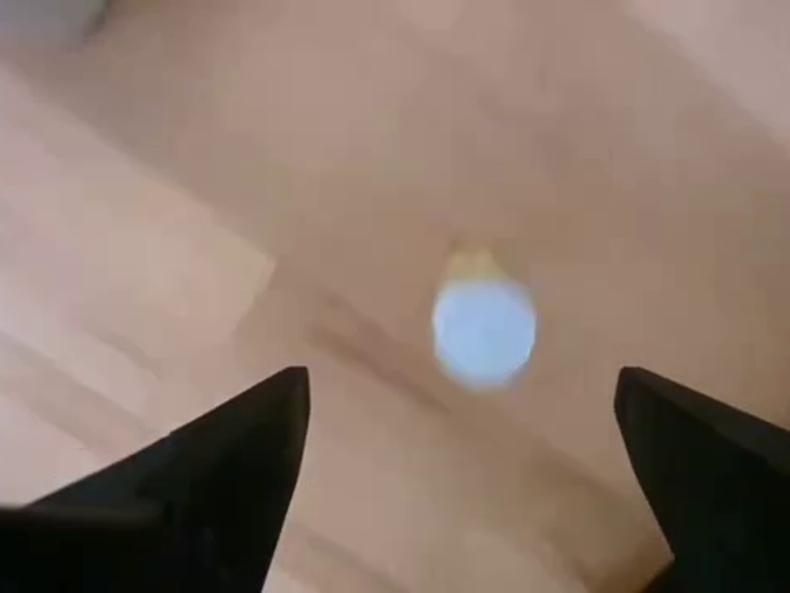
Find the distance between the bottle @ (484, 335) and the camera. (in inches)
I'd say 5.4 inches.

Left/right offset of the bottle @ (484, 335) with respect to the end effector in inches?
It comes to 0.2 inches to the right.

